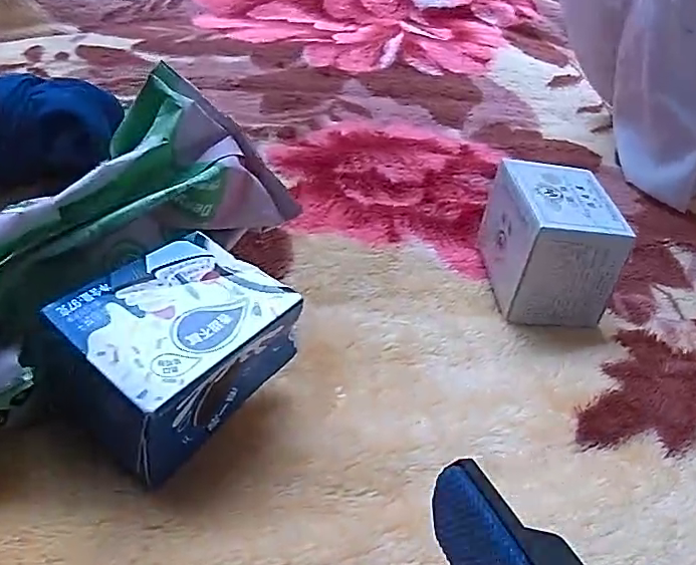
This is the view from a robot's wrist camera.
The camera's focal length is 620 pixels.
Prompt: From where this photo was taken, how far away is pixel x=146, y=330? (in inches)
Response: 7.0

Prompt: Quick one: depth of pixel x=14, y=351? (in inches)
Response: 6.7

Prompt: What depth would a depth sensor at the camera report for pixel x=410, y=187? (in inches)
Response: 15.4

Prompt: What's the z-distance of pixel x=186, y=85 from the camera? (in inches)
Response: 9.7

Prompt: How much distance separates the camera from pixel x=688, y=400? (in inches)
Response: 10.3

